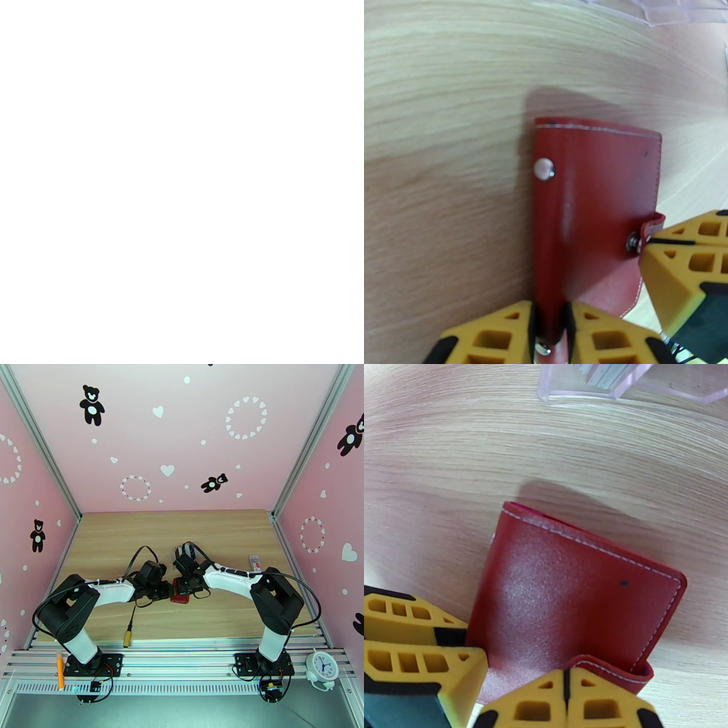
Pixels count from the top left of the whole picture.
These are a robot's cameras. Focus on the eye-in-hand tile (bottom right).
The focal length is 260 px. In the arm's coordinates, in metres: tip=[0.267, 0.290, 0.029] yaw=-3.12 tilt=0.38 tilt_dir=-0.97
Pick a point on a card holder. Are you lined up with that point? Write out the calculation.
Card holder: pixel (574, 599)
Where the gripper would land: (580, 649)
Error right in the picture: about 0.000 m
Error up in the picture: about 0.031 m
Picture right, in the arm's axes = (cos(yaw), sin(yaw)) = (cos(-3.12), sin(-3.12)) = (-1.000, -0.022)
Picture up, in the arm's axes = (-sin(yaw), cos(yaw)) = (0.022, -1.000)
Move = error right * picture right + error up * picture up = 0.000 * (-1.000, -0.022) + 0.031 * (0.022, -1.000) = (0.001, -0.031) m
Goal = tip + move = (0.267, 0.290) + (0.001, -0.031) = (0.268, 0.259) m
Distance to move = sqrt(0.001^2 + (-0.031)^2) = 0.031 m
Lined up (within 0.02 m)? 0.031 >= 0.02, so no
